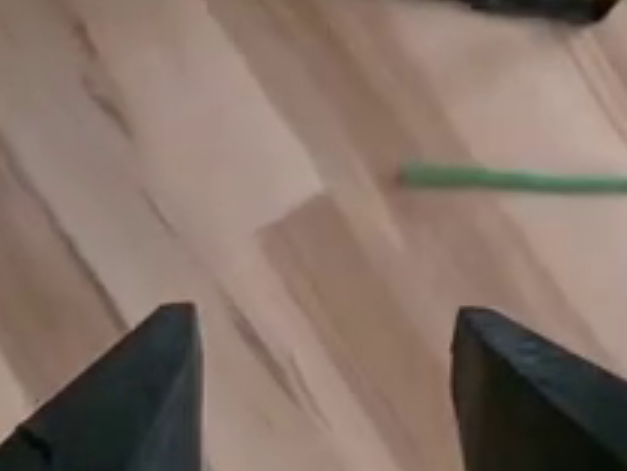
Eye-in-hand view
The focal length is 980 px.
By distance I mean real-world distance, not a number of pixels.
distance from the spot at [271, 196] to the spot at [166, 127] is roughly 5 centimeters
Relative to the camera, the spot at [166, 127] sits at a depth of 36 centimeters.
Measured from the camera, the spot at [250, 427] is 34 centimeters away.
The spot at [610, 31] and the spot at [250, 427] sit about 20 centimeters from each other.
